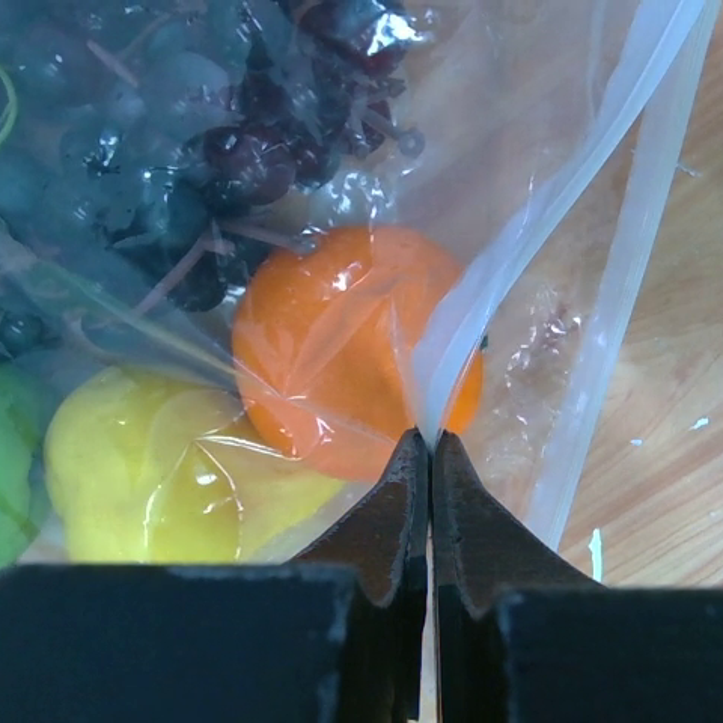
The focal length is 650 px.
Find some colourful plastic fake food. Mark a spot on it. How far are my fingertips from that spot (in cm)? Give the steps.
Where the fingertips would meet: at (431, 444), depth ≈ 14.9 cm
Colourful plastic fake food: at (175, 490), depth ≈ 17.3 cm
Forward = object depth - fingertip depth = 17.3 - 14.9 = 2.4 cm
Right of the fingertips ≈ -6.8 cm
Down from the fingertips ≈ 1.5 cm
Total distance = sqrt(forward^2 + right^2 + down^2) = sqrt(2.4^2 + (-6.8)^2 + 1.5^2) = 7.4 cm
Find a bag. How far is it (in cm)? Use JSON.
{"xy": [175, 264], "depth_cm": 16.6}
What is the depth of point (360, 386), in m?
0.162
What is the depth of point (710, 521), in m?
0.264
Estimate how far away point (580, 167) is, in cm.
21.8
